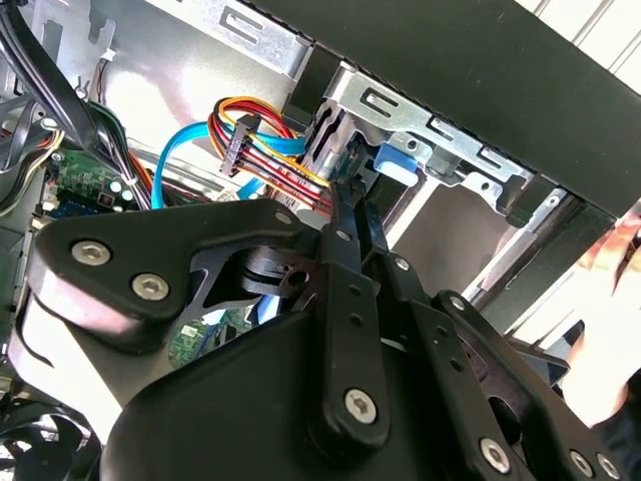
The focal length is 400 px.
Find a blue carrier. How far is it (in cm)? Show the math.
Location: (397, 161)
Endpoints: (375, 154), (416, 174)
Apparent size = sqrt((416 - 375)**2 + (174 - 154)**2) = 46 px
Real size ~ 1.7 cm
Depth = focal length * real size / apparent size = 400 * 1.7 / 46 = 14.8 cm
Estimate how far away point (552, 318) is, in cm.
42.2
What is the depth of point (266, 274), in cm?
11.4
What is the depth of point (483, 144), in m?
0.134
